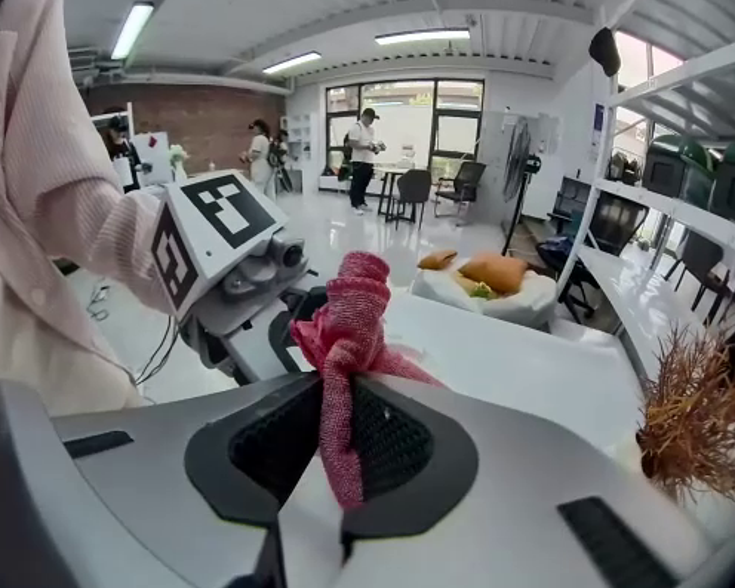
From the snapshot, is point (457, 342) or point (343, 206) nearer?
point (457, 342)

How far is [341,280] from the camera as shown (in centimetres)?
11.0

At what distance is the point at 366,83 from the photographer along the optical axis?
3.526 metres

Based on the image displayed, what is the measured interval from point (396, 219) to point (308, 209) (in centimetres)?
158.5

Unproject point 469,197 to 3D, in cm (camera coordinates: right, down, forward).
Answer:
(158.2, -142.1, 311.6)

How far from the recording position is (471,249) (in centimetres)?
273.6

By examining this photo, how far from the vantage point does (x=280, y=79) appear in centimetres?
344.7

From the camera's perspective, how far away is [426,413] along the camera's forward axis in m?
0.071

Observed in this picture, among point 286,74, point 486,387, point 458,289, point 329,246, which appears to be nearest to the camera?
point 486,387

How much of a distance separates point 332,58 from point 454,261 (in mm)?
4591

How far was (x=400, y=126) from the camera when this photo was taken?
3.812 metres

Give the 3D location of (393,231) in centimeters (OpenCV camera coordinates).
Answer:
(37.5, -86.2, 305.0)

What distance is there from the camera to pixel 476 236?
3.118 meters

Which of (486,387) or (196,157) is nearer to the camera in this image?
(486,387)

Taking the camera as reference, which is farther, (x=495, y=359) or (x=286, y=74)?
(x=286, y=74)

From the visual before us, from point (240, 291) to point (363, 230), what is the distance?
303.5 cm

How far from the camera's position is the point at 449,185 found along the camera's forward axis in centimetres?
354.1

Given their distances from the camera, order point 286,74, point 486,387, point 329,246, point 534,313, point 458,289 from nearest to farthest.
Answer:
point 486,387
point 534,313
point 458,289
point 329,246
point 286,74

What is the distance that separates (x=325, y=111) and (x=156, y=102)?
351.7cm

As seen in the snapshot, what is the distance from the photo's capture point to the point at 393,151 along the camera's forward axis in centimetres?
410.4

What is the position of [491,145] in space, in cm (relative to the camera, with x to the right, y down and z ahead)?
(222.6, -246.5, 317.0)

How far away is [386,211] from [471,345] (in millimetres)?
3354

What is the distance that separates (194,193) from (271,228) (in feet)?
0.175
